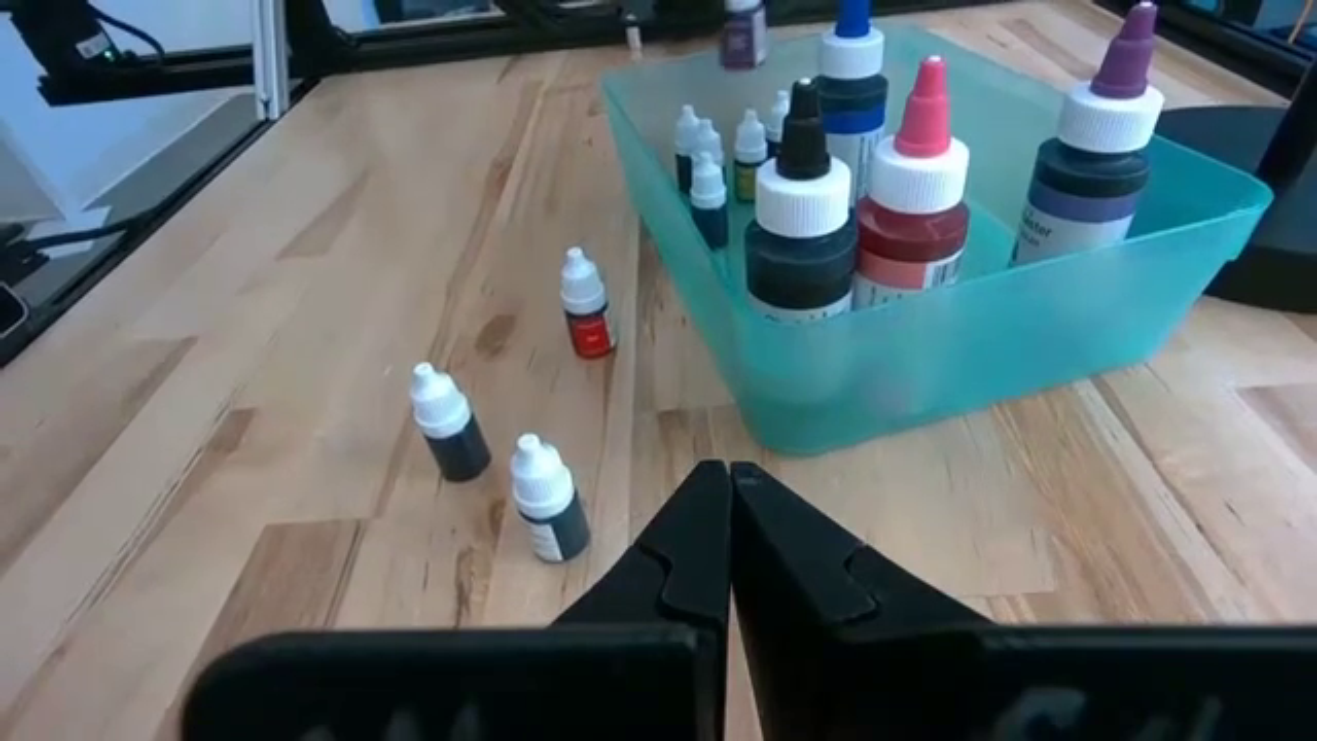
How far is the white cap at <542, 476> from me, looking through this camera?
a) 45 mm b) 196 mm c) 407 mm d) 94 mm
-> b
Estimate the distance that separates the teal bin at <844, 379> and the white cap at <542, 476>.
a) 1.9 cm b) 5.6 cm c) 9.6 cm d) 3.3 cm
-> c
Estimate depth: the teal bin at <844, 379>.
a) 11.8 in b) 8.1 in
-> b
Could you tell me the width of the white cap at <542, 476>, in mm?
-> 17 mm.
